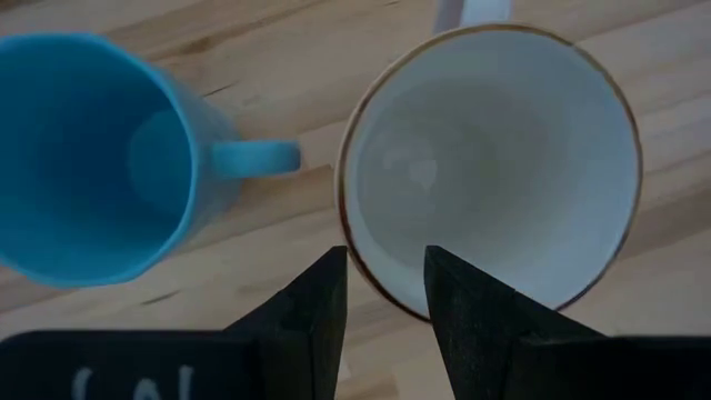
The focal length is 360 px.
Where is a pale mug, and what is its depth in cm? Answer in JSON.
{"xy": [490, 168], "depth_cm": 17.4}
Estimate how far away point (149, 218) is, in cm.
20.0
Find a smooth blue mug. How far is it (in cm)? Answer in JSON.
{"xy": [124, 160], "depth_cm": 20.5}
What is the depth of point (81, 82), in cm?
14.5
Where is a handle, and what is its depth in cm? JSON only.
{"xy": [264, 157], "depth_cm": 14.0}
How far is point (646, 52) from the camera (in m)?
0.223
